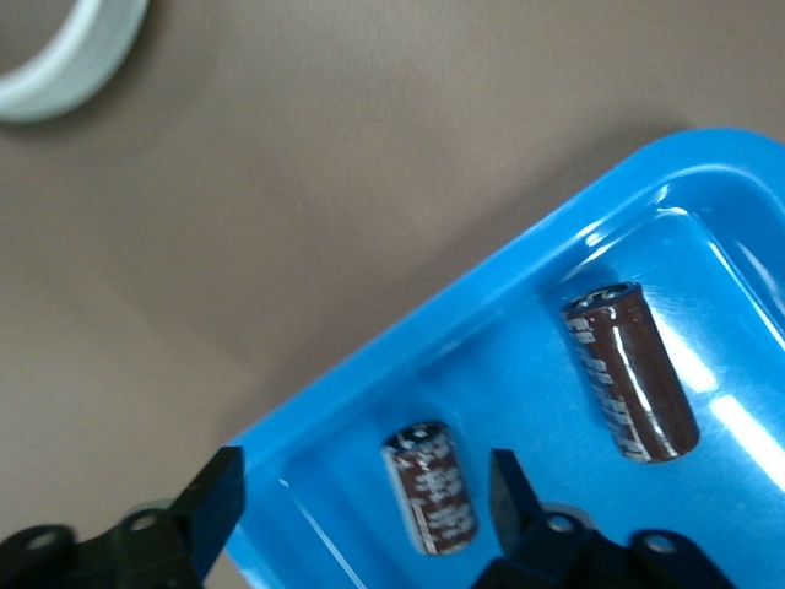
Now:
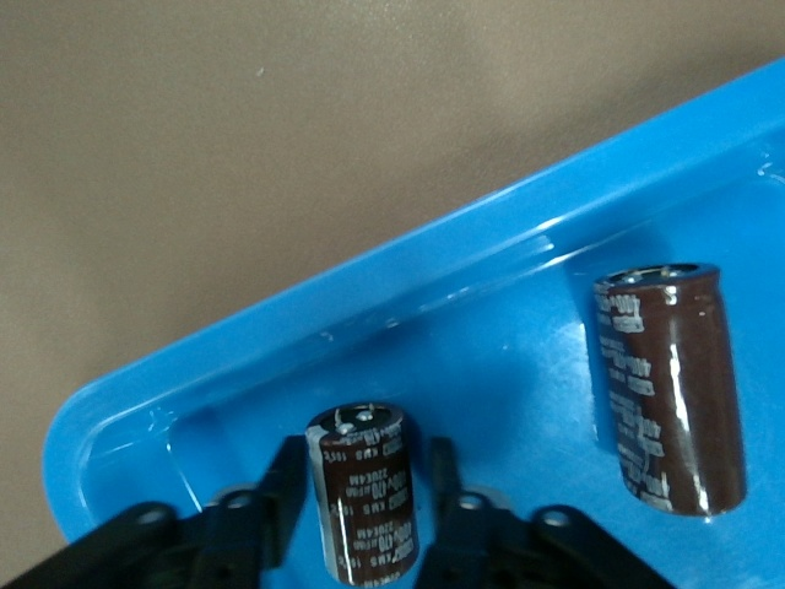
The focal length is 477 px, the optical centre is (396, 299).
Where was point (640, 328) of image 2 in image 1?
[593, 339]
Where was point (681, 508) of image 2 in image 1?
[657, 458]
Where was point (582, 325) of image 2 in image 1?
[562, 339]
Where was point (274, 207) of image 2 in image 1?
[328, 295]
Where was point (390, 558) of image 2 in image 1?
[457, 531]
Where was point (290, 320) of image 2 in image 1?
[357, 376]
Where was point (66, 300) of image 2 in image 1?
[192, 386]
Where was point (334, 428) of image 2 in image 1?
[399, 445]
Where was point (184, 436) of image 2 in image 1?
[294, 471]
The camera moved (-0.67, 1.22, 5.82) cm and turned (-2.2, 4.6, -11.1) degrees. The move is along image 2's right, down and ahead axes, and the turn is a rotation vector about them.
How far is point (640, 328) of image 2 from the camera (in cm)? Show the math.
In image 1: (593, 339)
Lens distortion: small
With the camera's turn undone = (593, 339) rotated by (2.2, -4.6, 11.1) degrees = (540, 352)
Parallax in x = 540 − 640 = -100 px
Pixels from centre = 540 − 396 = 144 px
Depth = (focal length × move right − pixels from centre × move ahead) ÷ parallax = (477 × (-0.67) − 144 × 5.82) ÷ (-100) = (-319.59 − 838.08) ÷ (-100) = -1157.67 ÷ (-100) = 11.6 cm
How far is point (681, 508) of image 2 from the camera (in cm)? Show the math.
In image 1: (657, 458)
Lens distortion: small
With the camera's turn undone = (657, 458) rotated by (2.2, -4.6, 11.1) degrees = (575, 474)
Parallax in x = 575 − 681 = -106 px
Pixels from centre = 575 − 396 = 179 px
Depth = (focal length × move right − pixels from centre × move ahead) ÷ parallax = (477 × (-0.67) − 179 × 5.82) ÷ (-106) = (-319.59 − 1041.78) ÷ (-106) = -1361.37 ÷ (-106) = 12.8 cm
